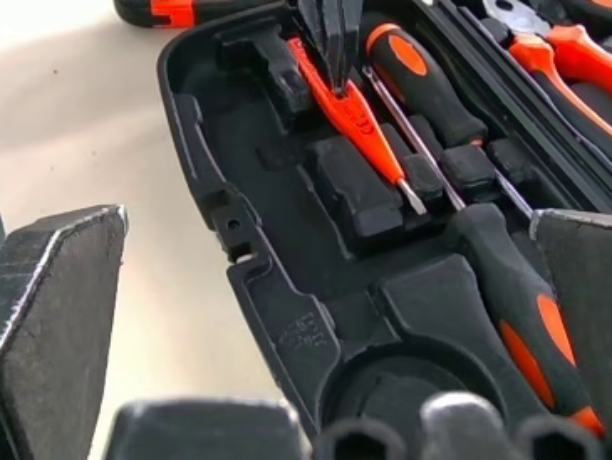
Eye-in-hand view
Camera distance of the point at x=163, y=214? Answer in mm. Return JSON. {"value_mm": 275}
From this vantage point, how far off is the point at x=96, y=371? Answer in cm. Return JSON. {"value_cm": 8}
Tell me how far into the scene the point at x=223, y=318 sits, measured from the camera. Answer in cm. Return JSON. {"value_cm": 25}
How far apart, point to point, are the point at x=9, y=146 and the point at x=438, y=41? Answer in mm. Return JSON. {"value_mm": 205}
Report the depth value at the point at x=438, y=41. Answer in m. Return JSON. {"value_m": 0.31}
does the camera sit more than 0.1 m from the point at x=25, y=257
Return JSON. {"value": false}
